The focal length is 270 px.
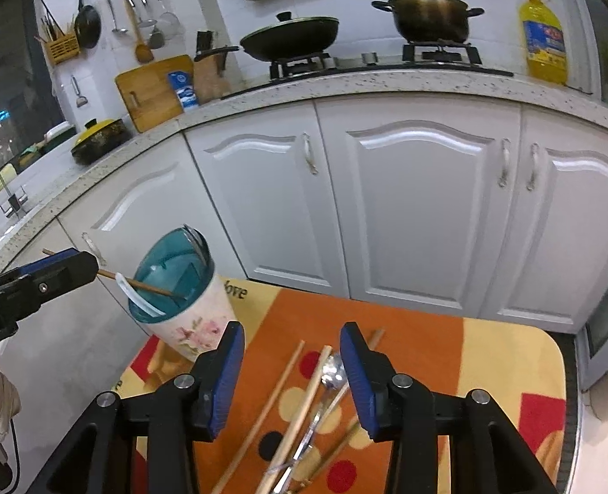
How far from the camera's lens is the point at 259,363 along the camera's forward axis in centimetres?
30.6

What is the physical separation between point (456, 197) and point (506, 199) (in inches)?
4.77

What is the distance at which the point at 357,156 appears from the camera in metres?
0.580

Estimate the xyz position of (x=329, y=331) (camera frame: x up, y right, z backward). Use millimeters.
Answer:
(-104, 33, -324)

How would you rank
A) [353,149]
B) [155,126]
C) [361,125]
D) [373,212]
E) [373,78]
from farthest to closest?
1. [155,126]
2. [373,212]
3. [353,149]
4. [361,125]
5. [373,78]

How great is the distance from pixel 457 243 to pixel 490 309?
27.5 centimetres

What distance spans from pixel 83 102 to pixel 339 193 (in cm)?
116.5

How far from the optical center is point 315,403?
0.825 feet

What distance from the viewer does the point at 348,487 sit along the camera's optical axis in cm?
17.2

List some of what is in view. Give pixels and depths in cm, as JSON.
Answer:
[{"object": "slick steel spoon", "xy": [332, 375], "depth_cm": 26.9}]

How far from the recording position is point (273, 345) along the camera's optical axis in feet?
1.062

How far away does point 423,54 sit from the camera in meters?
0.576

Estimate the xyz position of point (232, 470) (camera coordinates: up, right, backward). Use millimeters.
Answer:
(-226, -70, -199)

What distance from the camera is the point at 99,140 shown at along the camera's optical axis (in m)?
0.717

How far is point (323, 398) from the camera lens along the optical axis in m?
0.254

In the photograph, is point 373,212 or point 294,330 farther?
point 373,212

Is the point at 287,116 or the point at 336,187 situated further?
the point at 336,187

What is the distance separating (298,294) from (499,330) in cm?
28.2
